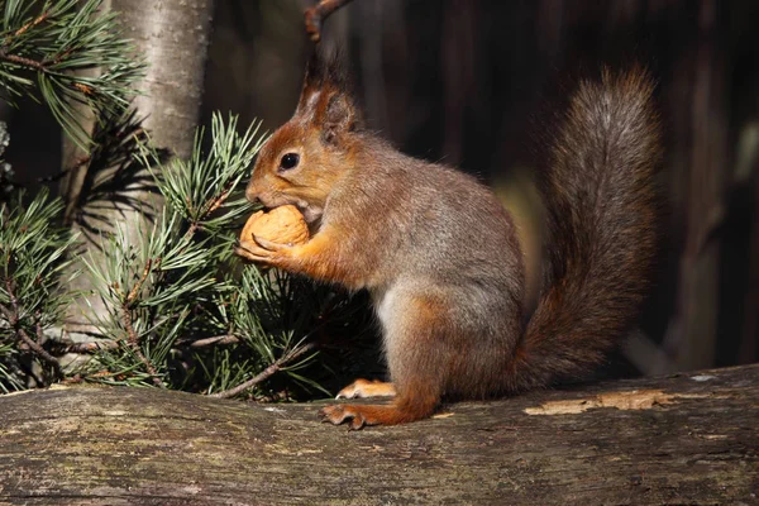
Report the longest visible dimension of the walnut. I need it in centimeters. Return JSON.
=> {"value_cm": 3.5}
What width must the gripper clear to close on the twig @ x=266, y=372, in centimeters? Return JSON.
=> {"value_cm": 0.5}
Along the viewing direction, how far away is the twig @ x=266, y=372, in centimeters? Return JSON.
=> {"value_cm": 75.8}
